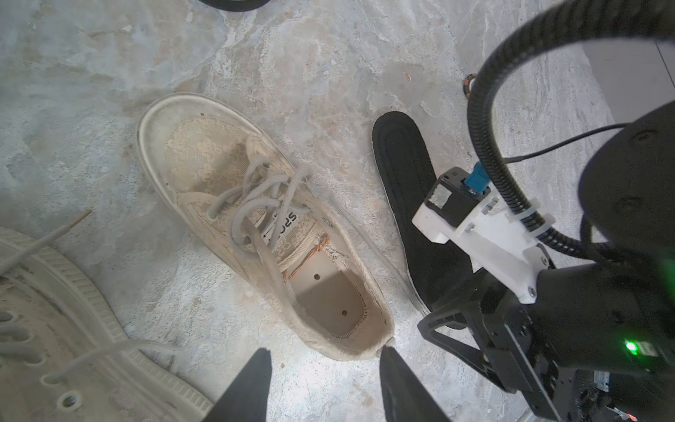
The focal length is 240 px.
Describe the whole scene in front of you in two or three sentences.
A worn, off-white lace-up shoe lies on a grey, marbled surface, with part of another pale shoe at the lower left. To the right, a black robot arm with a gripper and a green light reaches over a black insole. The dark fingers of my own gripper show at the bottom edge.
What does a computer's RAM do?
RAM temporarily holds the data and programs that a computer is currently using.
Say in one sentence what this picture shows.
It shows a pale lace-up shoe and a black insole on a grey marbled surface, with a black robot arm reaching in from the right.
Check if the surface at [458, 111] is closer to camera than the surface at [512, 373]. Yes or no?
No
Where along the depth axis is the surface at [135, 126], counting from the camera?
About 199 millimeters
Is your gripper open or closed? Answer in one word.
Open
